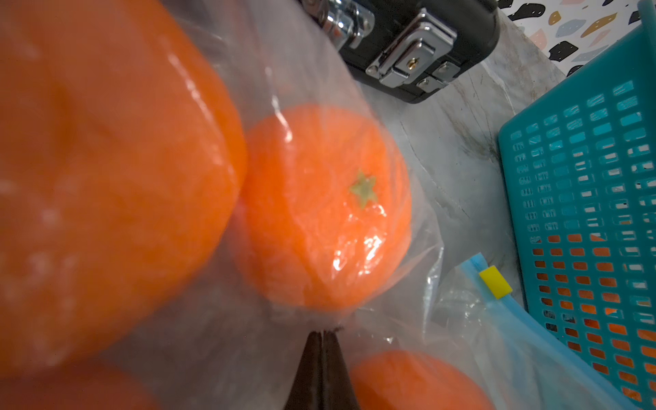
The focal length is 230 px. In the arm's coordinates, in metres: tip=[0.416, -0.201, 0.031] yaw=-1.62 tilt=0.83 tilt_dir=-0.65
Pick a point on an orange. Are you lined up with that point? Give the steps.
Orange: pixel (124, 146)
Where the gripper would land, going straight down: (306, 333)
Gap right in the picture ~ -0.066 m
Gap up in the picture ~ 0.055 m
Picture right, in the arm's axes = (cos(yaw), sin(yaw)) = (cos(-1.62), sin(-1.62)) = (-0.049, -0.999)
Picture up, in the arm's axes = (-sin(yaw), cos(yaw)) = (0.999, -0.049)
Move = gap right * picture right + gap up * picture up = -0.066 * (-0.049, -0.999) + 0.055 * (0.999, -0.049) = (0.058, 0.063) m
Goal = tip + move = (0.416, -0.201) + (0.058, 0.063) = (0.474, -0.138) m
Length of the move = sqrt(0.058**2 + 0.063**2) = 0.086 m
Lined up (within 0.02 m)? 0.086 >= 0.02, so no
